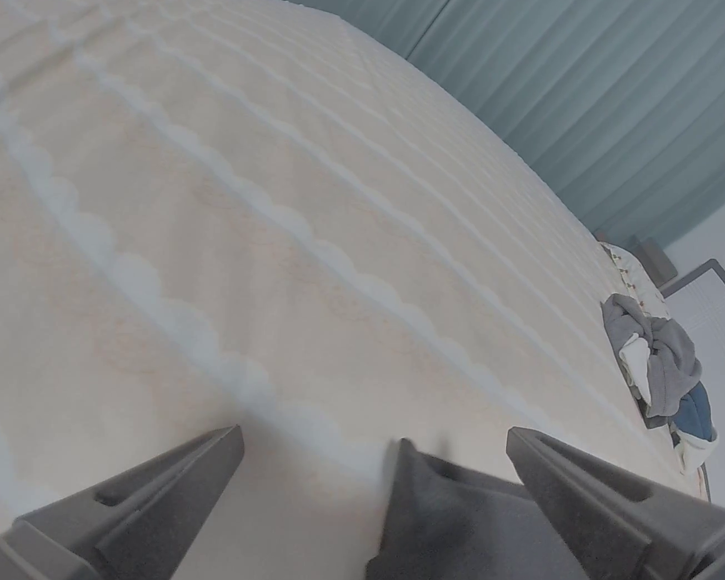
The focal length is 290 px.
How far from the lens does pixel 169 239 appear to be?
4.14 inches

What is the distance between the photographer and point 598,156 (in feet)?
3.424

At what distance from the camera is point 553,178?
1.201 m

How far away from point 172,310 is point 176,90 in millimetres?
171

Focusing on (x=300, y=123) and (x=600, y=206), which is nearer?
(x=300, y=123)

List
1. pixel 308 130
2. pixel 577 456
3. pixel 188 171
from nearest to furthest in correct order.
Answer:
pixel 577 456
pixel 188 171
pixel 308 130

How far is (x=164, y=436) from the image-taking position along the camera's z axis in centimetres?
7.1

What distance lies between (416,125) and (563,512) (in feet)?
1.408

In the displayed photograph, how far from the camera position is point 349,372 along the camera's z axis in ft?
0.381

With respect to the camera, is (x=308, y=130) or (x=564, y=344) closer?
(x=308, y=130)

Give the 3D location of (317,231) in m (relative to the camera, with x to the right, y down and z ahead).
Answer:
(-0.024, -0.031, 0.151)

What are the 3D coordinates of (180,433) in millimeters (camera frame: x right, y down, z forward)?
(-56, 44, 74)

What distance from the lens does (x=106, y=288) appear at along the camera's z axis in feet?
0.270

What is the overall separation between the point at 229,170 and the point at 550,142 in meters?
1.494

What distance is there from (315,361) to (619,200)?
1.740 meters

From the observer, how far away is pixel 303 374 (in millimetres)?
106

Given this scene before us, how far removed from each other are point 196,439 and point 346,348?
0.068 metres

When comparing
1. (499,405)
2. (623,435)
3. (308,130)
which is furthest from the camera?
(623,435)

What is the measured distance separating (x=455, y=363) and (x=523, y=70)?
1438 mm

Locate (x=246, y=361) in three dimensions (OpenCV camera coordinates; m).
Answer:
(-0.042, 0.025, 0.098)

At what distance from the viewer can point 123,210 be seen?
0.099m

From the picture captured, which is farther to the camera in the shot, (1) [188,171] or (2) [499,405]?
(2) [499,405]

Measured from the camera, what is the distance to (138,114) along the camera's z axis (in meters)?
0.128
